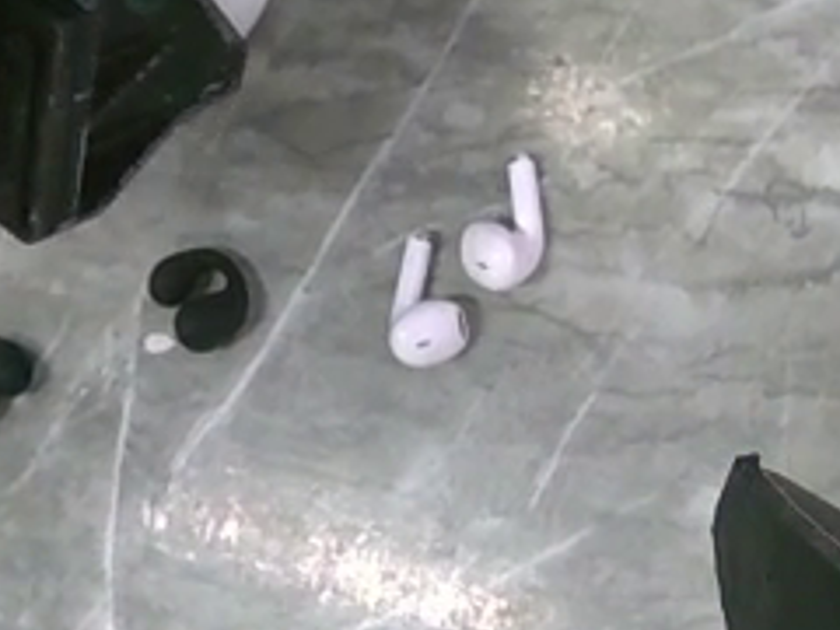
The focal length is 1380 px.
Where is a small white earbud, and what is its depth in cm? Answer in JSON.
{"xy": [425, 323], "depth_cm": 31.8}
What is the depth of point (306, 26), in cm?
34.4
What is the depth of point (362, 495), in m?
0.34
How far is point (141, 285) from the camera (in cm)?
35.9
